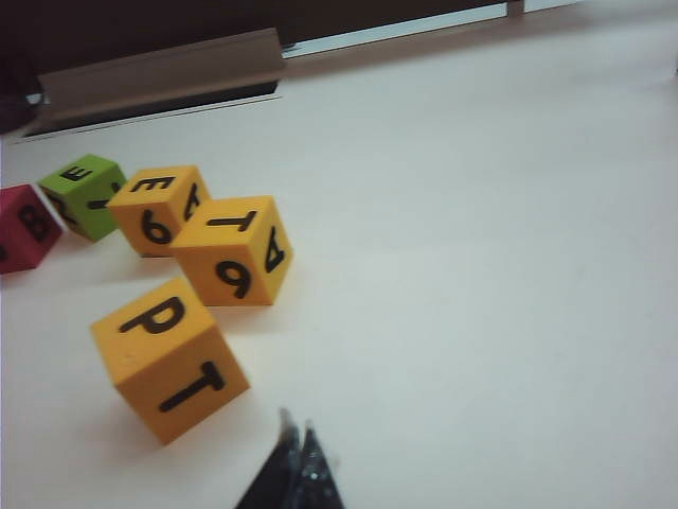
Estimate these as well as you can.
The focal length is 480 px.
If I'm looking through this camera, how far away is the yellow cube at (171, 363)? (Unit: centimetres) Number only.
22.0

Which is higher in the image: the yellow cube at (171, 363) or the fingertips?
the yellow cube at (171, 363)

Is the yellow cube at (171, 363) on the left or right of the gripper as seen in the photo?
left

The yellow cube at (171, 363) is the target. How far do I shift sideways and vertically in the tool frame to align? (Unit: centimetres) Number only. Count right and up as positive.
(-7.2, -7.6)

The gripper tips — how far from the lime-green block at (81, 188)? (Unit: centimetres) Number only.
36.5

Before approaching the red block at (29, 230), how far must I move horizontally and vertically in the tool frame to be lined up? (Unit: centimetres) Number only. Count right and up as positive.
(-25.4, -10.9)

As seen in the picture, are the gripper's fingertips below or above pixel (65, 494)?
above

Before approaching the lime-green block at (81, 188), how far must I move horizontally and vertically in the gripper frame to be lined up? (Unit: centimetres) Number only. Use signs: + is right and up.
(-20.8, -7.6)

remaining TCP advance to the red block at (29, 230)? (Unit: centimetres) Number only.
27.8

